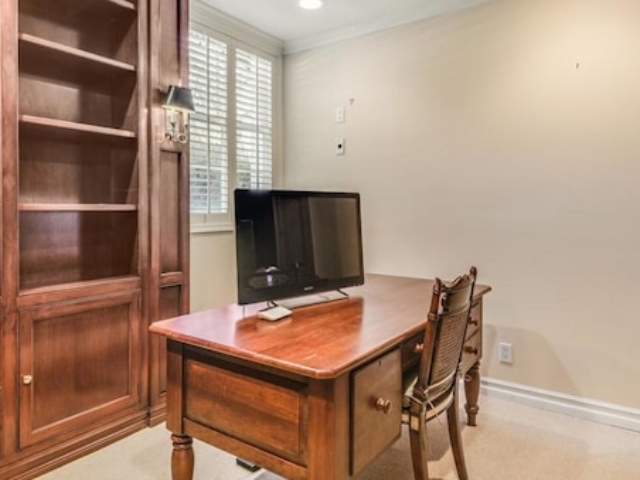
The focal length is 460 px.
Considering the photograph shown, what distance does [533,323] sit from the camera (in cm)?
297

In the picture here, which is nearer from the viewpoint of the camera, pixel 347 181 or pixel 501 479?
pixel 501 479

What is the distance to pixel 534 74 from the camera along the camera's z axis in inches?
114

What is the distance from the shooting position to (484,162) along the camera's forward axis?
310cm

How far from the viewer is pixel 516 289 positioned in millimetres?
3020

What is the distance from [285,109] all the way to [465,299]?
9.33 feet

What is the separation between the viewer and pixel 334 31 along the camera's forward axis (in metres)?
3.73

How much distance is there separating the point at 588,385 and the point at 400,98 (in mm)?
2334

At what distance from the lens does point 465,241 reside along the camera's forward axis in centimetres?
320

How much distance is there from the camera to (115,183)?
2.72 meters

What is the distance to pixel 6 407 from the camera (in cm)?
211

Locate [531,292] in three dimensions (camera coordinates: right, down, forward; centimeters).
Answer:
(139, 34, 296)

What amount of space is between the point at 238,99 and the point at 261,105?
0.91 feet

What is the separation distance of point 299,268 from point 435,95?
1.90 metres

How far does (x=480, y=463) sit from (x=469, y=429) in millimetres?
362

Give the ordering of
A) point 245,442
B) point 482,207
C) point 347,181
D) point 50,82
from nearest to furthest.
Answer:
1. point 245,442
2. point 50,82
3. point 482,207
4. point 347,181

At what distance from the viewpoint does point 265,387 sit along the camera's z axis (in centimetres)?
148

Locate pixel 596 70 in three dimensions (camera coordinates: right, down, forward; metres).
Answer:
(1.66, -1.02, 2.68)

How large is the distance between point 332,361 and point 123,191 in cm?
189

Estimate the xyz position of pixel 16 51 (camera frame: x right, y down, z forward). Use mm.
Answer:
(-1370, -852, 2081)

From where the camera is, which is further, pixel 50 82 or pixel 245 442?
pixel 50 82

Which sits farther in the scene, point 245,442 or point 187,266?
point 187,266

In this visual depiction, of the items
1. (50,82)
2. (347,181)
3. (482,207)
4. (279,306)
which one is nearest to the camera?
(279,306)
